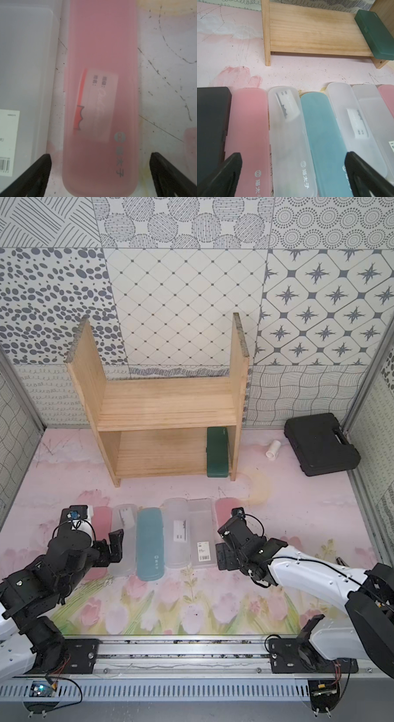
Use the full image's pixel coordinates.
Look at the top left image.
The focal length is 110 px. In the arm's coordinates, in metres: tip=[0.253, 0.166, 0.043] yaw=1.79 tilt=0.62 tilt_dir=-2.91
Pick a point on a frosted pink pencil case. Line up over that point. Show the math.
Frosted pink pencil case: at (100, 101)
Where the gripper would land: (100, 153)
Gap right in the picture ≈ 0.000 m
Gap up in the picture ≈ 0.047 m
Picture right, in the arm's axes = (cos(yaw), sin(yaw)) = (cos(1.79), sin(1.79)) = (-0.217, 0.976)
Picture up, in the arm's axes = (-sin(yaw), cos(yaw)) = (-0.976, -0.217)
Move = gap right × picture right + gap up × picture up = 0.000 × (-0.217, 0.976) + 0.047 × (-0.976, -0.217) = (-0.046, -0.010) m
Goal = tip + move = (0.253, 0.166) + (-0.046, -0.010) = (0.207, 0.156) m
Distance to move = √((-0.046)² + (-0.010)²) = 0.047 m
Lined up already (within 0.02 m)? 0.047 ≥ 0.02, so no
